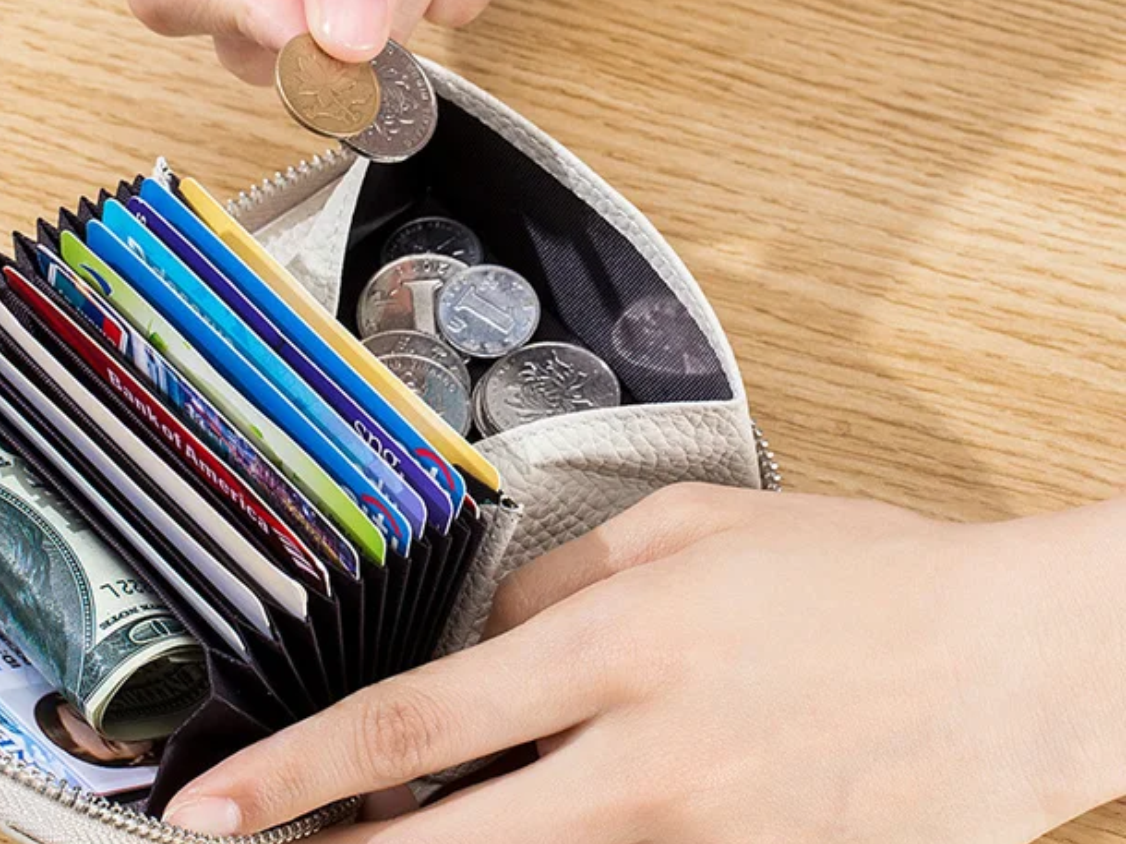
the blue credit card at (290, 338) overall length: 3.1 in
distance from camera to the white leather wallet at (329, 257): 19.6 in
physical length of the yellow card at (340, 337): 3.0 in
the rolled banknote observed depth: 17.8 in
